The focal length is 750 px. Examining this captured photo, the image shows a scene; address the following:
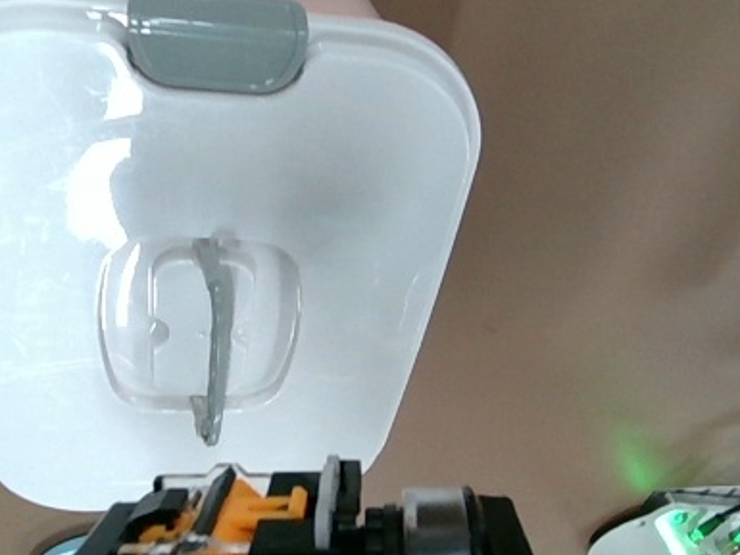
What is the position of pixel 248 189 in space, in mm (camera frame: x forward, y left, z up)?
(320, 52, 38)

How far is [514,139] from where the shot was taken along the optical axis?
1.691ft

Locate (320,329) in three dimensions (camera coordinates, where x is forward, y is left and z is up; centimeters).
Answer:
(39.0, 2.6, -2.7)

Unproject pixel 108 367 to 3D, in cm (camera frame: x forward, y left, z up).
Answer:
(38.3, 13.5, -4.6)

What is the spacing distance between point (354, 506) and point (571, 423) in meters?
0.682

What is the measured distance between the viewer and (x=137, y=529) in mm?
143

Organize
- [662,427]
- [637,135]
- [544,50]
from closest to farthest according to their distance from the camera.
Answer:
[544,50], [637,135], [662,427]

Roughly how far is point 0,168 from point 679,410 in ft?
2.358

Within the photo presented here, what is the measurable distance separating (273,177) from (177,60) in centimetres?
6.6

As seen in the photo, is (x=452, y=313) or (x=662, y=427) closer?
(x=452, y=313)

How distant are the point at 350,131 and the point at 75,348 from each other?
18.0 cm

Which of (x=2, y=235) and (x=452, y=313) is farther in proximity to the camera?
(x=452, y=313)

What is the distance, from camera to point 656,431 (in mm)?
817

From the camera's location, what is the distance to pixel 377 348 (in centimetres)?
40.8

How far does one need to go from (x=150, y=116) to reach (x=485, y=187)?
304 mm

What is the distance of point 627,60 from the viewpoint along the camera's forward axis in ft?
1.600

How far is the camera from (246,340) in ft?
1.271

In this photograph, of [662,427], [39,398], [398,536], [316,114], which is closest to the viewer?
[398,536]

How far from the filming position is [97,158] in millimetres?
296

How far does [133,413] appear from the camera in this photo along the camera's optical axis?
411 millimetres

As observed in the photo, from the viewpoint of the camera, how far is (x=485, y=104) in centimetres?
49.2

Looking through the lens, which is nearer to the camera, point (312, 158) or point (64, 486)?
point (312, 158)

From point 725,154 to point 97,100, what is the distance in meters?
0.467
